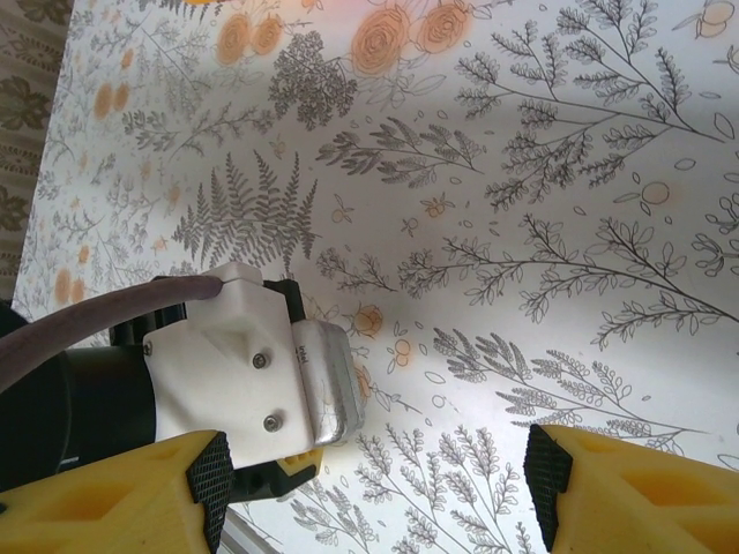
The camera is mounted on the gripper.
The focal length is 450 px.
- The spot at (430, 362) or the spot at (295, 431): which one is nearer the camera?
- the spot at (295, 431)
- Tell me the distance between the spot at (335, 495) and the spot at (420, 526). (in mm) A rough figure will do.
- 54 millimetres
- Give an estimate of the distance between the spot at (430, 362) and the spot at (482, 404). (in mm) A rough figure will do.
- 32 millimetres
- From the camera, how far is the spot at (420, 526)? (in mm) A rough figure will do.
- 216 millimetres
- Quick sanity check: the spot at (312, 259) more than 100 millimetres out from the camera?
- yes
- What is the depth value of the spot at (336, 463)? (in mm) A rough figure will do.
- 249 millimetres
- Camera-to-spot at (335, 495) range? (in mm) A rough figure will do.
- 247 millimetres
